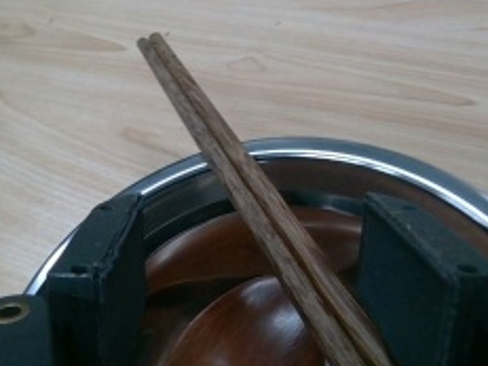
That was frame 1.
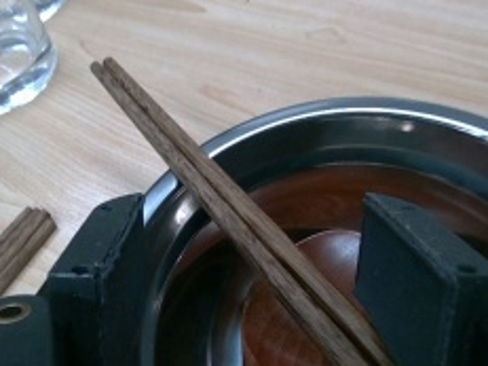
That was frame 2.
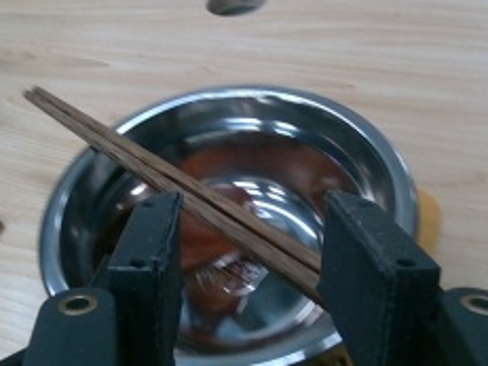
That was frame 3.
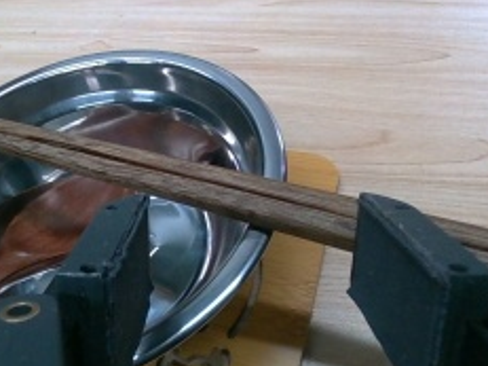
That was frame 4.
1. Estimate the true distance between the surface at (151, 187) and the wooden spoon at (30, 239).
Approximately 61 millimeters.
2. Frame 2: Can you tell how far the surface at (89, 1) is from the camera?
Approximately 290 millimeters.
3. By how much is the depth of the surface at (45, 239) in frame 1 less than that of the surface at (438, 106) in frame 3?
78 millimeters.
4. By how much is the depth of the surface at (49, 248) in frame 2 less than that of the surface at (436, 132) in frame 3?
65 millimeters.
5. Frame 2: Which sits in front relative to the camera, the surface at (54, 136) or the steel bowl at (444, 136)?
The steel bowl at (444, 136).
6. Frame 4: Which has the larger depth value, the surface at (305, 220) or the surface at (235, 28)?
The surface at (235, 28).
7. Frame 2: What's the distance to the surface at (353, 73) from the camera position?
Approximately 221 millimeters.
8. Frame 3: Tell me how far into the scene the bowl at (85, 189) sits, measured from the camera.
Approximately 186 millimeters.
